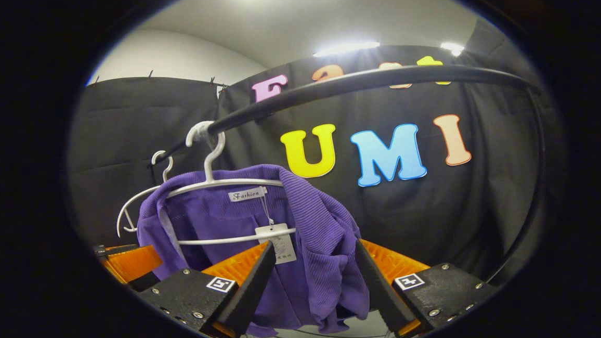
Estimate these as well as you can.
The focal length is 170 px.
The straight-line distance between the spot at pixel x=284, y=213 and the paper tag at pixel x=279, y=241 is 53 mm.
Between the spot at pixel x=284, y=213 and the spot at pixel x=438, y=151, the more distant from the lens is the spot at pixel x=438, y=151.
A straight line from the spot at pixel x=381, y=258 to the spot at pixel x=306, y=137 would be 898 mm long.
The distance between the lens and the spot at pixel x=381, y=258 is 99 mm.
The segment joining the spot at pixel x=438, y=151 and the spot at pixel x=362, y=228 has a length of 606 mm.
